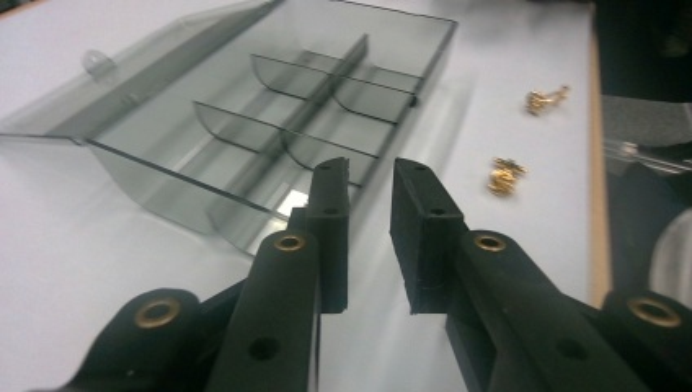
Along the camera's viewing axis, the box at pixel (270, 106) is 23.8 centimeters out.
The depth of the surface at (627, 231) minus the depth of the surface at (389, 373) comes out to 13.9 centimeters.
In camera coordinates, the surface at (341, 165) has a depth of 10.3 centimeters.
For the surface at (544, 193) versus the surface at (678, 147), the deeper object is the surface at (678, 147).
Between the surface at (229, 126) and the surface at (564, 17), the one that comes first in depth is the surface at (229, 126).
